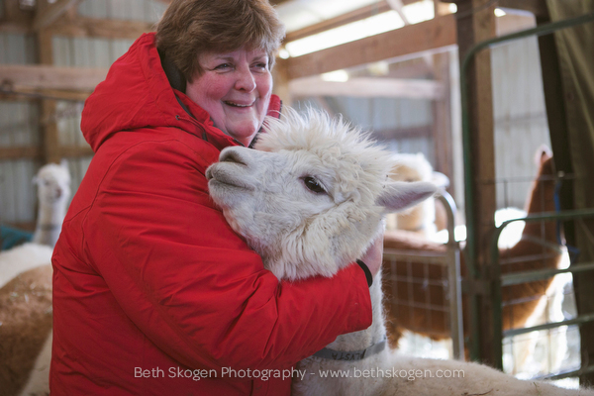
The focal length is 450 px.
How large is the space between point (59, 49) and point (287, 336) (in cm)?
1084

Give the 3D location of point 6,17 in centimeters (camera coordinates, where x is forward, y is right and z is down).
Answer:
(955, -623, -387)

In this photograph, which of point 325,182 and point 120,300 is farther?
point 325,182

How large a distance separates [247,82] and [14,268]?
9.63 ft

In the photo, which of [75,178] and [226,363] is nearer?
[226,363]

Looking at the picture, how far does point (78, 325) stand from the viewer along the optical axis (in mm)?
1179

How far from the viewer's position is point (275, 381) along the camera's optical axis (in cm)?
131

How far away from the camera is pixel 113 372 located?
1.15 meters

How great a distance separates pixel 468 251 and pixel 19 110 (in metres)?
10.3

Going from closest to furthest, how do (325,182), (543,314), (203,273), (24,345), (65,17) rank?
(203,273)
(325,182)
(24,345)
(543,314)
(65,17)

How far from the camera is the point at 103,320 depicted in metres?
1.16

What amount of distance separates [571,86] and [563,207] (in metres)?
0.72

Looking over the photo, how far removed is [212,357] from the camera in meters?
1.05

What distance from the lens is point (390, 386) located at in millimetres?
1527

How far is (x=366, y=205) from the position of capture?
1331mm

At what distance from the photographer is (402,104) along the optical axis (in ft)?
35.6

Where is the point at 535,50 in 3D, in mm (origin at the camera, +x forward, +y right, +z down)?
(8164, 4365, -2695)

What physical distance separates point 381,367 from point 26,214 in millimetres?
10519

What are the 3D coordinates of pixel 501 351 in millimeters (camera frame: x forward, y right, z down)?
(2213, 1016, 765)

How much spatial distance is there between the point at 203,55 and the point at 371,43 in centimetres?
313

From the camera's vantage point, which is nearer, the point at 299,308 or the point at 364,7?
the point at 299,308

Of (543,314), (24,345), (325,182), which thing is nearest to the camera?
(325,182)

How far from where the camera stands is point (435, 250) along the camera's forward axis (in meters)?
3.53
